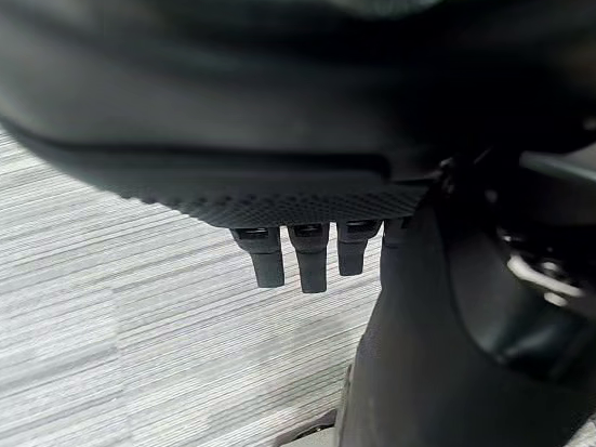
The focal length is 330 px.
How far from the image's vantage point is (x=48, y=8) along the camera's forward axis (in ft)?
0.163

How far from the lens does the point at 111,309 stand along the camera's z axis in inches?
20.66

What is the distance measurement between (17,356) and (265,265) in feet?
1.859

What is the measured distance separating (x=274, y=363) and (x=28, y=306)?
1.254ft

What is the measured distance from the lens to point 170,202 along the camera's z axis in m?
0.081

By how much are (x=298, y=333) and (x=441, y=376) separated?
1.562 ft

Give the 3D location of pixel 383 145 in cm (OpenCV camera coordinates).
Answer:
(1.6, -1.5, 6.3)

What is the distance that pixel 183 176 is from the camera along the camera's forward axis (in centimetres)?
7.1

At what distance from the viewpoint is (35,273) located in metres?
0.543

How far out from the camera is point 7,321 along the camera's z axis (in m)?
0.520

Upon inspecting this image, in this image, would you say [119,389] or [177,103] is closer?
[177,103]

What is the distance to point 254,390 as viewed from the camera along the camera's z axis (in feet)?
1.598

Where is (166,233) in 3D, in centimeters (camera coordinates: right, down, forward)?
(-21.6, 1.8, 56.2)

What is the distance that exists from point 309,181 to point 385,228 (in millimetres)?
41

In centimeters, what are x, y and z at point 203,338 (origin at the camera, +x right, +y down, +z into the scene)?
(-14.5, 17.8, 50.9)

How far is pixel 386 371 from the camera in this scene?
75mm

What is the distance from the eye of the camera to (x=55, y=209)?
0.576 meters

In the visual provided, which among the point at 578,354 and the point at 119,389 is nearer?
the point at 578,354

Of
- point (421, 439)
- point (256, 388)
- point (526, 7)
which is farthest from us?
point (256, 388)

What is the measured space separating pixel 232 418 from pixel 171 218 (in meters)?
0.331

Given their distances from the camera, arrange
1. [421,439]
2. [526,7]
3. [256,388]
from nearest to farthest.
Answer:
[526,7] < [421,439] < [256,388]

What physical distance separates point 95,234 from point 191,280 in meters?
0.174

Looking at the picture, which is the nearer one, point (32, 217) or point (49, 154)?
point (49, 154)
